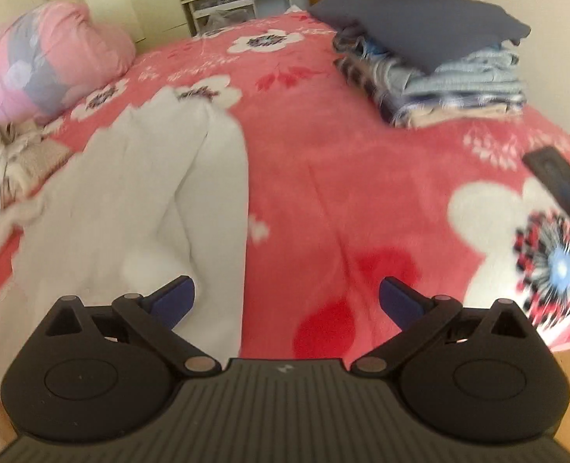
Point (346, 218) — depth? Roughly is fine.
0.25m.
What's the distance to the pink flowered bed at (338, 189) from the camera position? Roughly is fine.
0.27m.
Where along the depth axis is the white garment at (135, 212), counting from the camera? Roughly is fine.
0.28m.
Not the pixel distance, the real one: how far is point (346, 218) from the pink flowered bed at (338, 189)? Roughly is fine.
0.04m.
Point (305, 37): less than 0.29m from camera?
No.
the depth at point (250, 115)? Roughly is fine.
0.40m.
